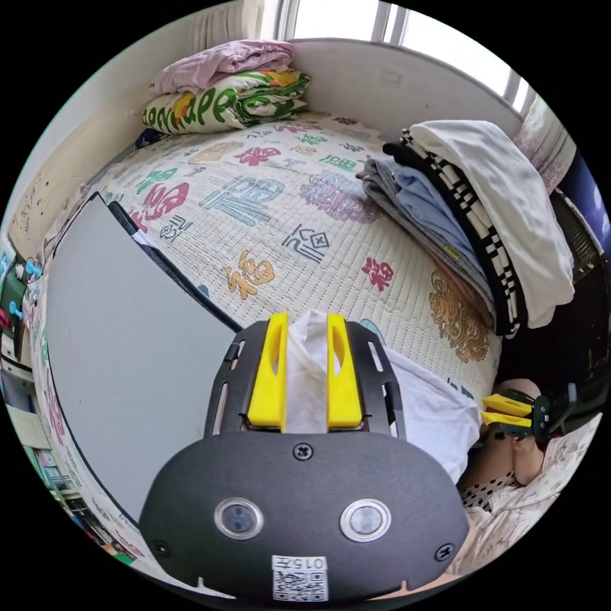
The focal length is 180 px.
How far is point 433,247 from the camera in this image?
44.9 cm

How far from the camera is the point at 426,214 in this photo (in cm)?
39.8

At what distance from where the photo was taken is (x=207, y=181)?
1.671 ft

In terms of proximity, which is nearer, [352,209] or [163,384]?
[163,384]

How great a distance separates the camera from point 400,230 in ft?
1.659

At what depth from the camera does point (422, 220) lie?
1.370 ft

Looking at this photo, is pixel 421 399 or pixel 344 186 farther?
pixel 344 186

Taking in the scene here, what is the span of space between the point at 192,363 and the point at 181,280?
200mm

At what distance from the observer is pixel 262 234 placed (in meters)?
0.453

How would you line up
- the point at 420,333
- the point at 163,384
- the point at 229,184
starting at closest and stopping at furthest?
the point at 163,384 < the point at 420,333 < the point at 229,184

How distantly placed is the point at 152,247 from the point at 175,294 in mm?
196

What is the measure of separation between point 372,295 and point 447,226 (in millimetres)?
311

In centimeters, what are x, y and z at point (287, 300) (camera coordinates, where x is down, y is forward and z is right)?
(-2.7, 39.1, -4.2)

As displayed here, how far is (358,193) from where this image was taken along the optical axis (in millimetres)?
552

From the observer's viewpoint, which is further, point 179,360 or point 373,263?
point 373,263

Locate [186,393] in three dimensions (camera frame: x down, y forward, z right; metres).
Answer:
(0.173, 0.315, -0.262)

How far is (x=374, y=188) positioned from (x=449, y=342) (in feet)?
1.749

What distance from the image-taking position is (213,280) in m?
0.380

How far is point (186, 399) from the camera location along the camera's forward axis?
12.20 inches

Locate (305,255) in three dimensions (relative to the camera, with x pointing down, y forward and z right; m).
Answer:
(-0.149, 0.452, -0.005)

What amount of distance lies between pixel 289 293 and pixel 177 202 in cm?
54.2

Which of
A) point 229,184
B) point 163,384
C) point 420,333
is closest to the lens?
point 163,384

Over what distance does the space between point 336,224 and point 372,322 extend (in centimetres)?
30.8
